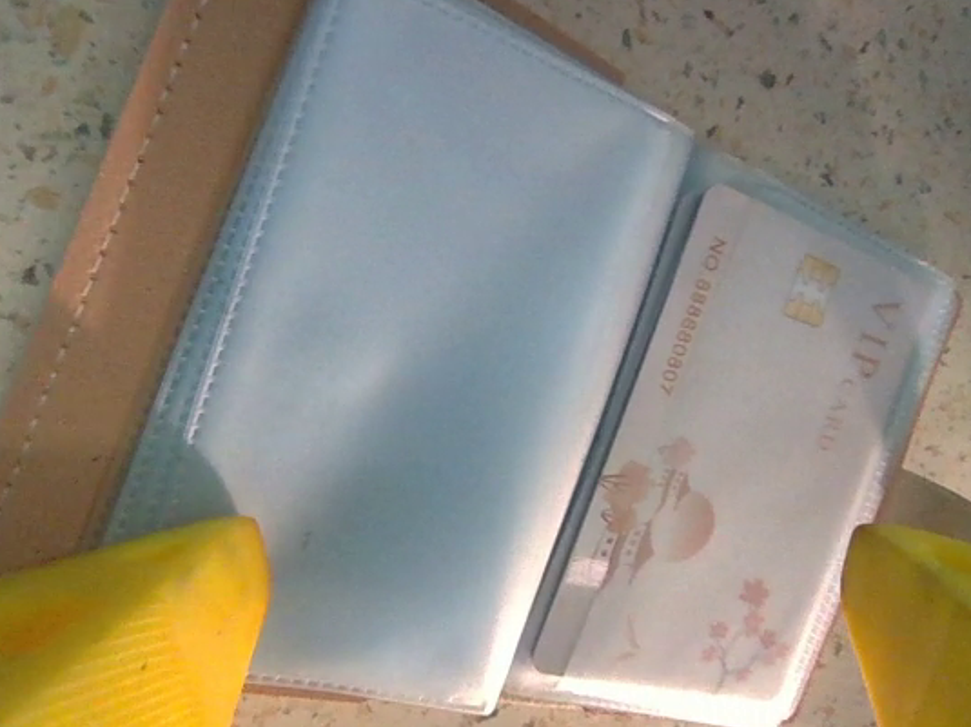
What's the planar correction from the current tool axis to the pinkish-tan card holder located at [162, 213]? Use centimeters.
4.9 centimeters left, then 4.3 centimeters up.
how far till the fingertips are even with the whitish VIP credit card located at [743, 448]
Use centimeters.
3.4 centimeters.
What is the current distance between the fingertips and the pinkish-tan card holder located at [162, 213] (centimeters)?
6.7 centimeters.
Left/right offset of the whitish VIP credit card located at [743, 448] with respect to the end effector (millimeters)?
34 millimeters right.
